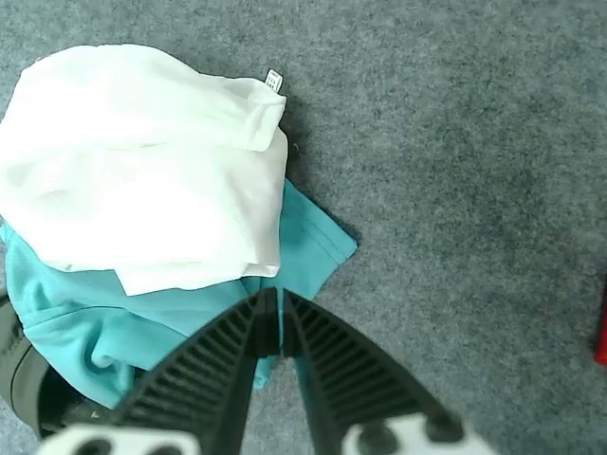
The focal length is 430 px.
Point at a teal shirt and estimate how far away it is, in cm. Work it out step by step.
Position in the image: (98, 334)
Edges: (21, 321), (330, 274)
Size in the image = √((330 − 21)² + (321 − 274)²) = 313 px
Physical size ≈ 16.8 cm
Distance = focal length × physical size ÷ size in the image = 430 × 16.8 ÷ 313 = 23.1 cm
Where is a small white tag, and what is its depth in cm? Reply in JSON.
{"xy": [275, 80], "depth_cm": 26.1}
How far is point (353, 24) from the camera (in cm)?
26.0
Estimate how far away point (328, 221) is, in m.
0.257
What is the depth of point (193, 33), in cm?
26.5
